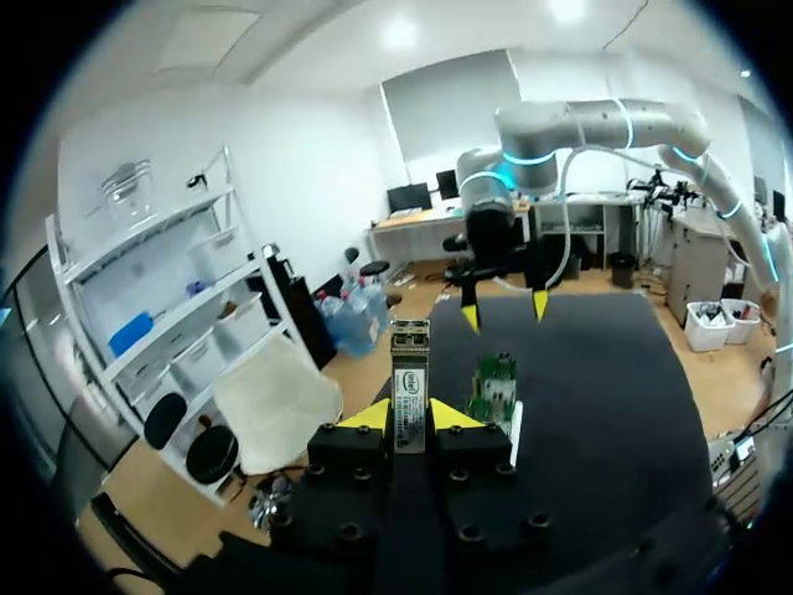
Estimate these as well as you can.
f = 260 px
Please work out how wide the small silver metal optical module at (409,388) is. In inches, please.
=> 0.6in
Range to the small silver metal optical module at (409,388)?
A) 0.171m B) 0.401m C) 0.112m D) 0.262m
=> C
